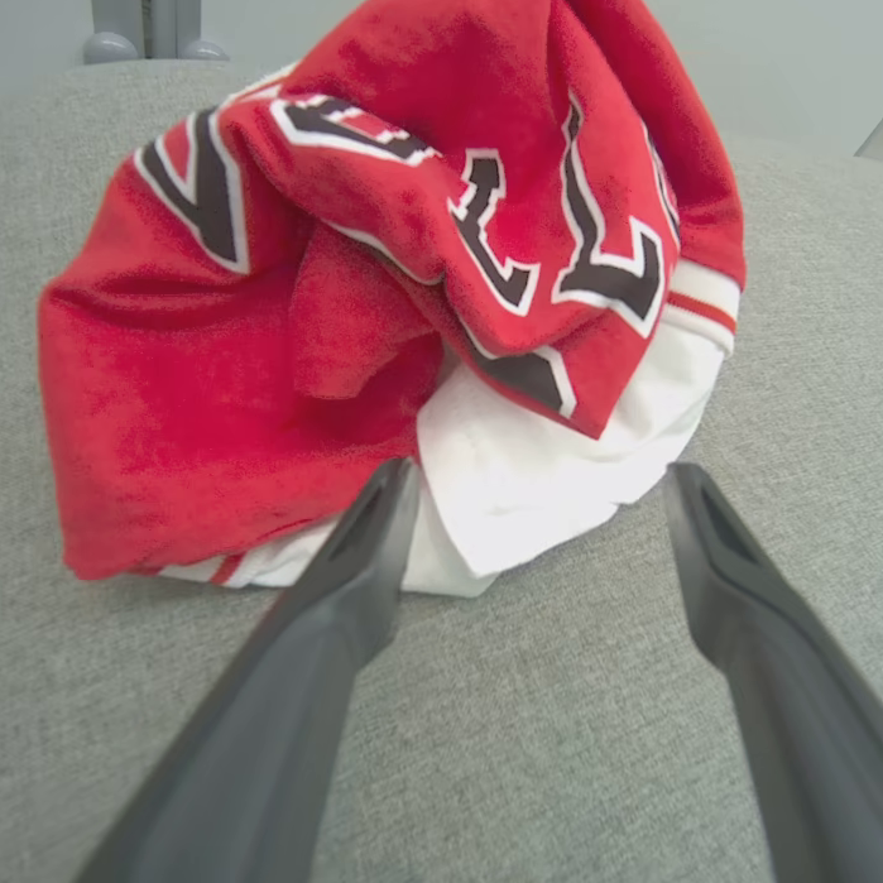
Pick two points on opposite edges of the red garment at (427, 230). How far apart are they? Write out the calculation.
True span ≈ 13.6 cm
Endpoints: (40, 356), (717, 136)
Span in the image = √((717 − 40)² + (356 − 136)²) = 712 px
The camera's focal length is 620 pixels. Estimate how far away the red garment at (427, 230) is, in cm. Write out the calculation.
Distance from the camera = focal length × true span / span in the image = 620 × 13.6 / 712 = 11.8 cm
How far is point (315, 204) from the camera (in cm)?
10.7
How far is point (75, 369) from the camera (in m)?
0.112
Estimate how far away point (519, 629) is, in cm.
15.6
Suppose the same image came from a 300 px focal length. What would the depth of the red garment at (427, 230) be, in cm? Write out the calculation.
Distance from the camera = focal length × true span / span in the image = 300 × 13.6 / 712 = 5.7 cm
